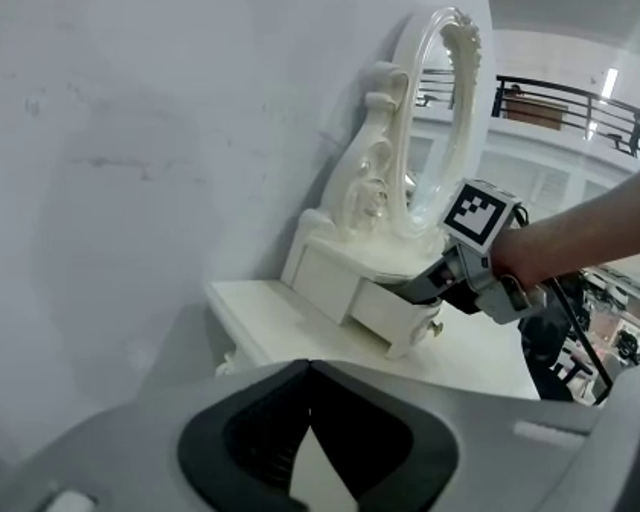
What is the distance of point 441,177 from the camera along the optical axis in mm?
760

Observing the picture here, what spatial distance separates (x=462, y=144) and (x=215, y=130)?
0.852 meters

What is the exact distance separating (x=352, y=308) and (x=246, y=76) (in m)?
0.340

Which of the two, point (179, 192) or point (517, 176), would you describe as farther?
point (517, 176)

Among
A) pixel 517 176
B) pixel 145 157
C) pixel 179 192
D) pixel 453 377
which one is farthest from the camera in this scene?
pixel 517 176

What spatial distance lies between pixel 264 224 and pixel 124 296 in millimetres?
218

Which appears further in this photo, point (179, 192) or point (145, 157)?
point (179, 192)

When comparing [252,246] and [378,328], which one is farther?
[252,246]

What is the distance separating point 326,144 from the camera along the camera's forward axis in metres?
0.365

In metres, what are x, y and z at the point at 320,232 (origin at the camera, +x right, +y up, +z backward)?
(0.001, 0.038, -0.361)

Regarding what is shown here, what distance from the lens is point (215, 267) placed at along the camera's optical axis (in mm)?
308

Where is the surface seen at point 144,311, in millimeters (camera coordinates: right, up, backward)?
(-232, -76, -254)

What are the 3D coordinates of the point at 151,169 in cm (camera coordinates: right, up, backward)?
(-18.6, 9.5, -20.9)

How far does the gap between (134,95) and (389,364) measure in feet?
1.358

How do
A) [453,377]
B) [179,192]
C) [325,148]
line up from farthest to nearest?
[325,148] → [453,377] → [179,192]

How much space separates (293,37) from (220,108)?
0.516 feet

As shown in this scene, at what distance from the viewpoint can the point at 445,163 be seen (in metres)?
0.754

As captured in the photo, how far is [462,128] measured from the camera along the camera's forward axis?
69.8 cm

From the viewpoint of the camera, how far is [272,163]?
31.4 centimetres

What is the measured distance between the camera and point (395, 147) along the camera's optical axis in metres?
0.403

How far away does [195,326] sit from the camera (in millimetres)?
315

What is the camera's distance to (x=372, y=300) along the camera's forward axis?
0.302m

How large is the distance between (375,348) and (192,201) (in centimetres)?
29.8
